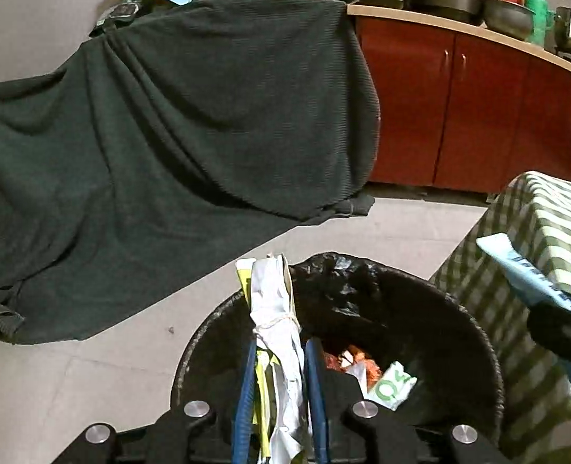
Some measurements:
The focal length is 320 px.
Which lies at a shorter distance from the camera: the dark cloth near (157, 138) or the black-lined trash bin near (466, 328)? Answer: black-lined trash bin
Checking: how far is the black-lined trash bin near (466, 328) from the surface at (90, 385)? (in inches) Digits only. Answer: 35.4
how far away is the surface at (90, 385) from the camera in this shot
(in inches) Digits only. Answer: 27.5
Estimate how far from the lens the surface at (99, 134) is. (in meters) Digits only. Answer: 1.052
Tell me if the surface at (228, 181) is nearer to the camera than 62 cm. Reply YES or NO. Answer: NO
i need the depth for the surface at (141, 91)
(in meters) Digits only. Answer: 1.044
